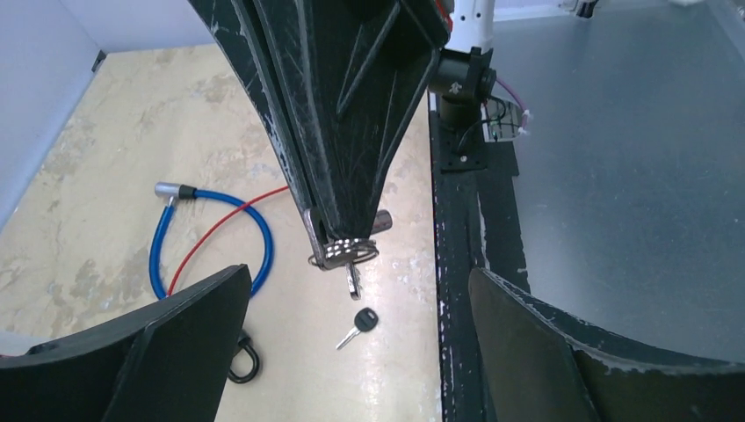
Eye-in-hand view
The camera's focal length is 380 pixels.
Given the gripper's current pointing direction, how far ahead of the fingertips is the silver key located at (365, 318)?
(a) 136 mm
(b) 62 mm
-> (a)
